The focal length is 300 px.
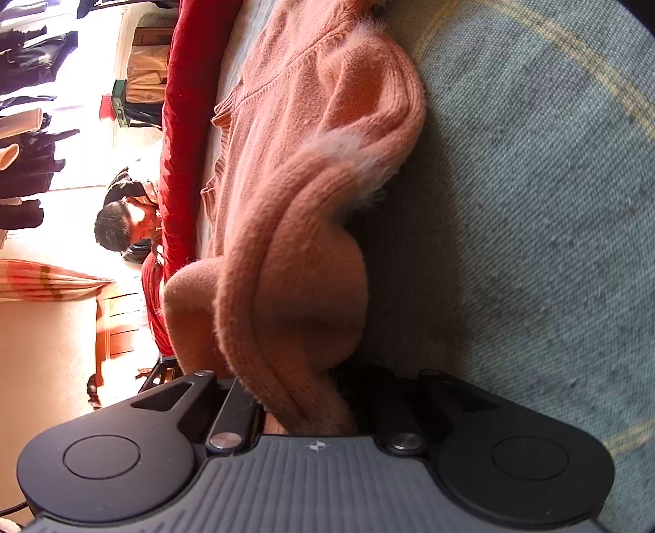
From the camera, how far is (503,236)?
0.092 metres

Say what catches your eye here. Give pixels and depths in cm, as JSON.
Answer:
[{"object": "grey-green cover", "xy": [532, 205], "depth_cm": 8.1}, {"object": "person", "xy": [122, 225], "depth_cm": 93.4}]

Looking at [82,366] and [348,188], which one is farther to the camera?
[82,366]

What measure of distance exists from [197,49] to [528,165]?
591 mm

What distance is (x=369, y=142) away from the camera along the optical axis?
0.086 meters

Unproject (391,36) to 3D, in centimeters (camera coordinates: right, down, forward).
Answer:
(3.7, -12.3, 11.3)

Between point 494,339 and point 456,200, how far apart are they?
54 millimetres

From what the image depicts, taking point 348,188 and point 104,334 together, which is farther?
point 104,334

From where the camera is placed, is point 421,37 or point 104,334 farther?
point 104,334

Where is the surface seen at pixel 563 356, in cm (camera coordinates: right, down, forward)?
(8.1, 2.5, 7.4)

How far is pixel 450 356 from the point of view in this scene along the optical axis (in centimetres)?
11.6

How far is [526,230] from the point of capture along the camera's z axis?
0.276ft

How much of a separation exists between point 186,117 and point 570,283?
656 mm

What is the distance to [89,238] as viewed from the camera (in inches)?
73.44

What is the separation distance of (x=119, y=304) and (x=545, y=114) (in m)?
2.003

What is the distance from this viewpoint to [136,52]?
1.061 metres

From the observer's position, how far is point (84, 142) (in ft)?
5.889

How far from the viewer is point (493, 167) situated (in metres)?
0.090
